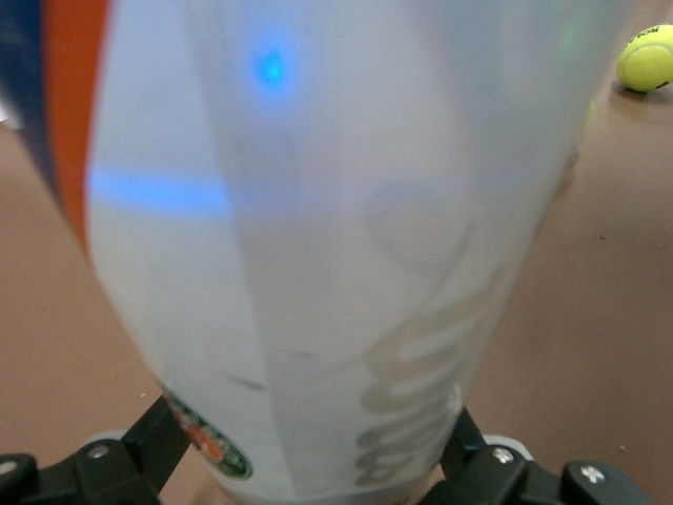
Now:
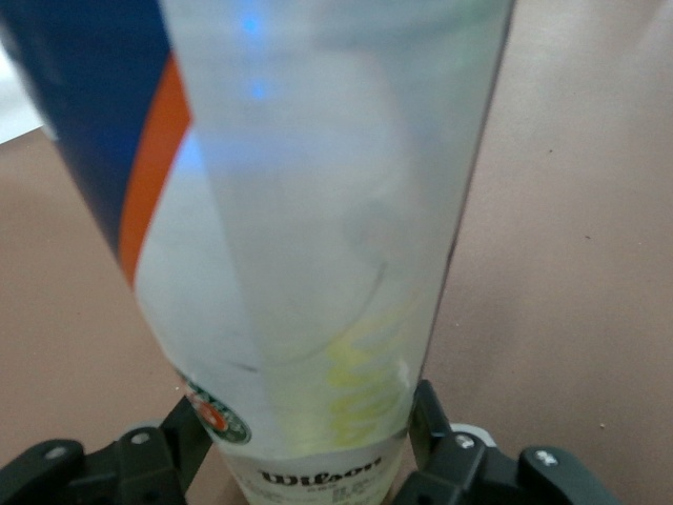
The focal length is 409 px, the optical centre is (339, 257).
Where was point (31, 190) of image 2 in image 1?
[3, 176]
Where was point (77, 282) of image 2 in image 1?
[44, 275]
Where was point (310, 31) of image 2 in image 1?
out of view
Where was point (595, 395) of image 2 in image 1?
[615, 411]
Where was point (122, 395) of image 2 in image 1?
[83, 401]
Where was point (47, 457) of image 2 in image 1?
on the gripper
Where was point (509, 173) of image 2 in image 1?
hidden
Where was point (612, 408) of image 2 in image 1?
[635, 428]
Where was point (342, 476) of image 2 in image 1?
out of view
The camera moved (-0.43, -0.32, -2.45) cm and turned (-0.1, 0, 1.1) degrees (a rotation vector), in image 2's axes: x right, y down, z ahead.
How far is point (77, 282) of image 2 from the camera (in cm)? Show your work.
In image 1: (44, 275)
Lens distortion: small
With the camera's turn undone = (44, 275) rotated by (0.1, 0, -1.1) degrees = (44, 280)
Parallax in x = 44 - 77 = -33 px
Pixels from centre = 44 - 339 = -295 px
Depth = (focal length * move right - pixels from centre * move ahead) / parallax = (409 * (-0.43) - (-295) * (-2.45)) / (-33) = (-175.87 - 722.75) / (-33) = -898.62 / (-33) = 27.2 cm
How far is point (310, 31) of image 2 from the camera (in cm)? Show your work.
In image 1: out of view, so can't triangulate
Depth by eye ≈ 5.3 cm
